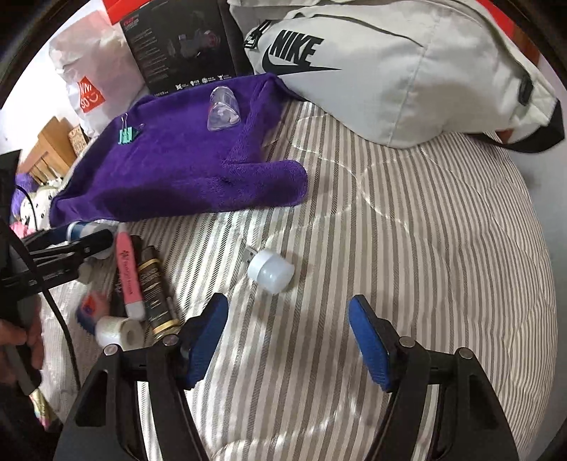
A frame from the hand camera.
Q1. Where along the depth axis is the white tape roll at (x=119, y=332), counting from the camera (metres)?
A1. 0.105 m, roughly.

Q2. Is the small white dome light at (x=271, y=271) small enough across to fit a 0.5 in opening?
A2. No

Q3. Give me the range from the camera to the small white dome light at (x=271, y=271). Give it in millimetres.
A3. The depth is 127 mm.

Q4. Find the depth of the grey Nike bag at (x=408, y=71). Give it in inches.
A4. The depth is 4.3 in.

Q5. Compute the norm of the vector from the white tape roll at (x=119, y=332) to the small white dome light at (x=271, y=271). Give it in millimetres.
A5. 115 mm

